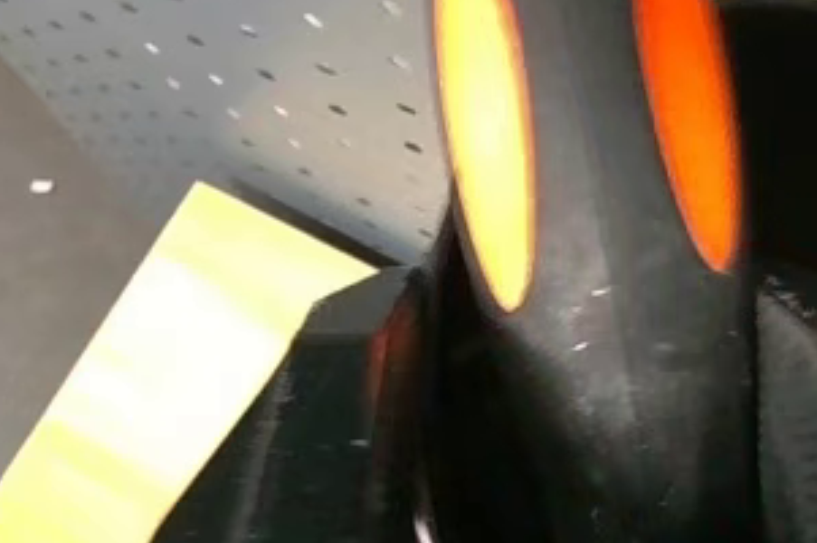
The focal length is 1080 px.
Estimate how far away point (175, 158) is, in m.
0.468
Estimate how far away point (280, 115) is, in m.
0.369
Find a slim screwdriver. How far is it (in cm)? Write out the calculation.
Pixel: (587, 308)
Endpoints: (482, 301), (746, 268)
Span in the image = √((746 - 482)² + (301 - 268)²) = 266 px
Physical span ≈ 2.3 cm
Distance = focal length · physical span / span in the image = 1080 · 2.3 / 266 = 9.3 cm
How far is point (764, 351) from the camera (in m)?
0.090
